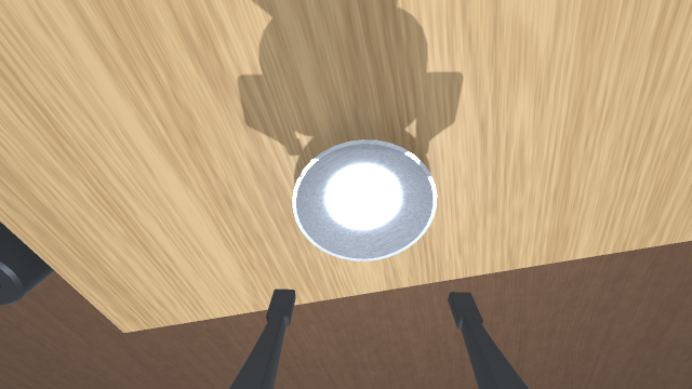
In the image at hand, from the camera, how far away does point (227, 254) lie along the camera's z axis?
0.28 meters

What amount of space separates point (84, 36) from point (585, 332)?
2232mm

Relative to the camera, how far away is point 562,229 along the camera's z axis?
255mm

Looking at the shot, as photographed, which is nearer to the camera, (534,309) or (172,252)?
(172,252)

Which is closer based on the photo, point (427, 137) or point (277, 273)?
point (427, 137)

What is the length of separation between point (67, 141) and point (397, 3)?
10.44 inches

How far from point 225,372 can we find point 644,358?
263.3 centimetres

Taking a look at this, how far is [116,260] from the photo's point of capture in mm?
281

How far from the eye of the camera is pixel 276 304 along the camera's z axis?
0.446 ft

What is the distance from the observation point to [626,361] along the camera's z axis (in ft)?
5.57

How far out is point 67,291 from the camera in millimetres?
1418

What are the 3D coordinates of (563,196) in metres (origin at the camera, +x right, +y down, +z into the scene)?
(0.188, 0.001, 0.236)

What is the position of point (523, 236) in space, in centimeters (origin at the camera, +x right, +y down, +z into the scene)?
(16.8, 3.9, 25.9)

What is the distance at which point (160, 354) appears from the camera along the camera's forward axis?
1714 mm

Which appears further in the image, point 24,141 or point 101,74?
point 24,141

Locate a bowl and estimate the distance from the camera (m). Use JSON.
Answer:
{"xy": [364, 200], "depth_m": 0.236}

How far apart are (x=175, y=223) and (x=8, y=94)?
0.14 metres

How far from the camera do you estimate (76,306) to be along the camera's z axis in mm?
1480
